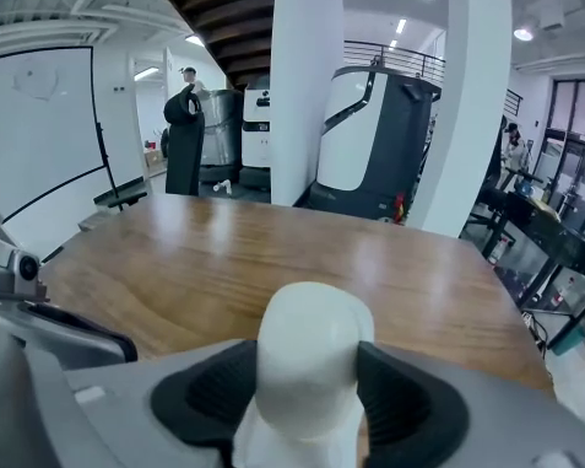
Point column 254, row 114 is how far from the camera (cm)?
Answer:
Approx. 155.0 centimetres
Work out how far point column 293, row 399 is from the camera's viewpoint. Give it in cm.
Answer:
Approx. 8.0 centimetres
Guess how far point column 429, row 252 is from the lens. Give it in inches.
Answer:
Approx. 12.5 inches
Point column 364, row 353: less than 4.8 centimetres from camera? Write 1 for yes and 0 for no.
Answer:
0
